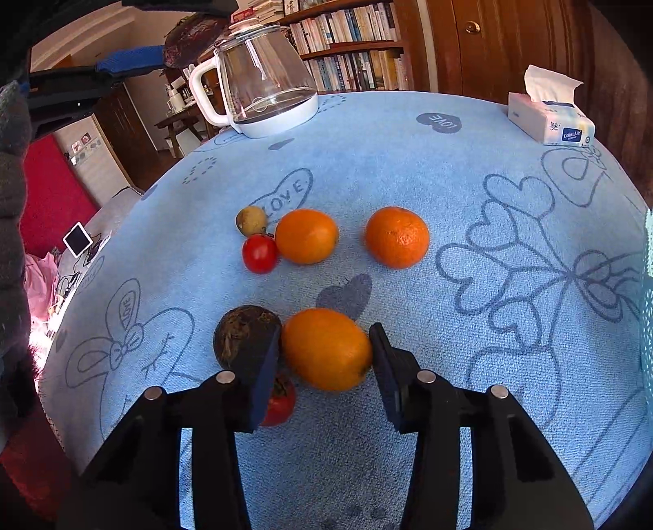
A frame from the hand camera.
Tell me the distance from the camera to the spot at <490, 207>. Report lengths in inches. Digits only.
6.3

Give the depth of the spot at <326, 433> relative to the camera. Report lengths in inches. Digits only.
4.0

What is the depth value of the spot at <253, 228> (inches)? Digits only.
7.5

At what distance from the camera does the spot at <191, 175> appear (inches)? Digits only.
12.4

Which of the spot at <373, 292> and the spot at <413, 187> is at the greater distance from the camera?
spot at <413, 187>

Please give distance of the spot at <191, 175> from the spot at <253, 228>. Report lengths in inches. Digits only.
8.5

